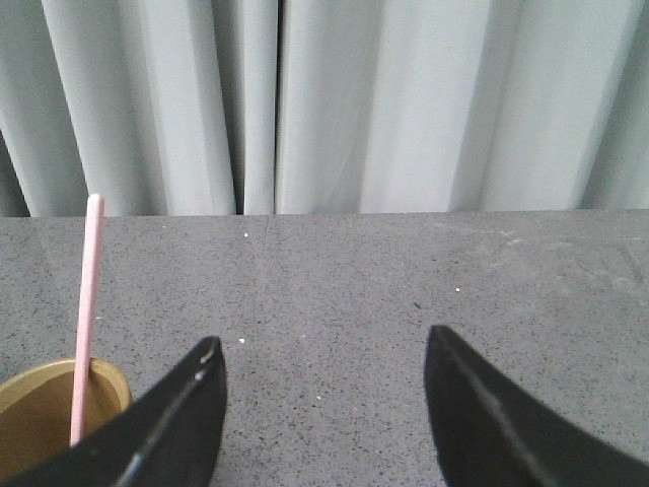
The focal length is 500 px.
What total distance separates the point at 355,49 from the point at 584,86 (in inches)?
10.97

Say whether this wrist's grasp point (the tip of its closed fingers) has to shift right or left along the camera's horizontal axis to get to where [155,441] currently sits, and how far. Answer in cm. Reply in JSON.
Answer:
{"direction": "left", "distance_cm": 2.7}

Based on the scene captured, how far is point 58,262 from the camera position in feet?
1.896

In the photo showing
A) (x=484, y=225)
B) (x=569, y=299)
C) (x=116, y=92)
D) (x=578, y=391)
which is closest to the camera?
(x=578, y=391)

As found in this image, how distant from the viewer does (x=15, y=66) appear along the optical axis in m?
0.580

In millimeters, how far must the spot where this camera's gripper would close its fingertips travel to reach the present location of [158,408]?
46

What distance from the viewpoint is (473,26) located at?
55.6 cm

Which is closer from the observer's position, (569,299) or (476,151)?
(569,299)

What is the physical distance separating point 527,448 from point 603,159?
0.732 metres

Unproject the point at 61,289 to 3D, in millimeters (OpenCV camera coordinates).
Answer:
(-277, 62, 537)

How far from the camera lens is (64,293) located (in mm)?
530

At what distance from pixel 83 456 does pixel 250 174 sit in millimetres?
588

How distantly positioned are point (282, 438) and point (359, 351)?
11.1 cm

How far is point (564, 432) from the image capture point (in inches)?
2.80

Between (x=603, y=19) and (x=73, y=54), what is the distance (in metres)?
0.594

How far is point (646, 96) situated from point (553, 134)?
0.124m

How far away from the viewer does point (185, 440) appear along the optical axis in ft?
0.271

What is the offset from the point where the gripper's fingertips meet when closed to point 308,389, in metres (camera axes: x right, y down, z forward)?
(-0.014, 0.102, 0.309)

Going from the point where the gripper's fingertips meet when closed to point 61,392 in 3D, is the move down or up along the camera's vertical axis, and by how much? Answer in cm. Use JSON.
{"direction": "down", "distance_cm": 6.0}

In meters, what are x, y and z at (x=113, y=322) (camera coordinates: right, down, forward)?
(-0.205, 0.089, 0.494)

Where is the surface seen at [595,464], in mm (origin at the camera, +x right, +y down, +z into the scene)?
(34, 29, 63)

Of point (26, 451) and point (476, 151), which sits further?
point (476, 151)

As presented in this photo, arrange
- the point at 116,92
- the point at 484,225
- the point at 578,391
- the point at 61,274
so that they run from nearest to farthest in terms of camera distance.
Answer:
the point at 578,391, the point at 61,274, the point at 116,92, the point at 484,225

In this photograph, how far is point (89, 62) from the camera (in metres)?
0.572

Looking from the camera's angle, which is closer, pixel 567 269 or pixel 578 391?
pixel 578 391

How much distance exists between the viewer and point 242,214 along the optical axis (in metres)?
0.671

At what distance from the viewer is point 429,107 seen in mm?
613
